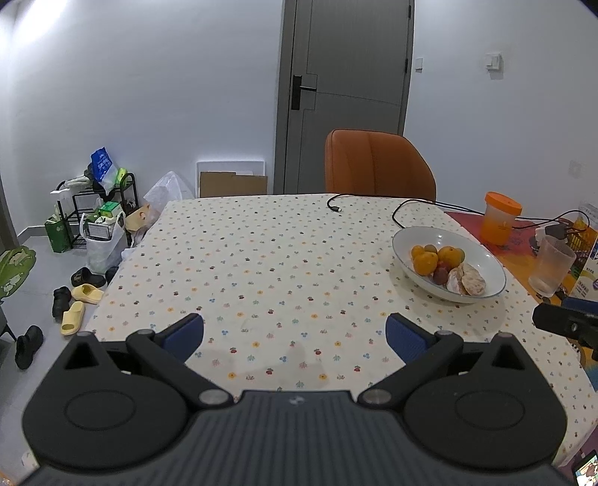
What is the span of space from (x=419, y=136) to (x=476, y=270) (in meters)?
1.478

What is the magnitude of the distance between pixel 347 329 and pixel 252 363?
11.7cm

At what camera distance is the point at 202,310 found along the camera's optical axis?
1.058 ft

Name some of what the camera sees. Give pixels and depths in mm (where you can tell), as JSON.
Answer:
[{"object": "peeled orange", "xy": [466, 282], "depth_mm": 353}, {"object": "orange-lidded cup", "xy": [498, 218], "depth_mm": 519}, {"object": "ribbed glass", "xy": [552, 267]}, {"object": "orange chair", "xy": [377, 166], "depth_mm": 869}, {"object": "white bowl", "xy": [481, 260], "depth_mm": 419}]

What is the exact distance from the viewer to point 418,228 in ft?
1.568

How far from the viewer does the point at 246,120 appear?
5.320ft

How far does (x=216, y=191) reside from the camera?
1.764 meters

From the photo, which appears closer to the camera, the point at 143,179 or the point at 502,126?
the point at 502,126

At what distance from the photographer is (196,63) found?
137.4 cm

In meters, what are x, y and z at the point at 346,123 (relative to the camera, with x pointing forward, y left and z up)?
(1.699, -0.332, 0.839)

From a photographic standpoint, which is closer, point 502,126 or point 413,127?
point 502,126

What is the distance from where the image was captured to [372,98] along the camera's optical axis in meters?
1.624

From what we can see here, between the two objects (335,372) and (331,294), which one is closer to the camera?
(335,372)

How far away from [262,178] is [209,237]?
53.65 inches

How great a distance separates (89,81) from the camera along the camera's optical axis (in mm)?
1243

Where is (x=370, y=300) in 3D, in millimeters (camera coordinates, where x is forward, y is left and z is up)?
(360, -99, -68)

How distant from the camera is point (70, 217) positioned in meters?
1.643

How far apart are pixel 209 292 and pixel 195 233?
0.174 meters
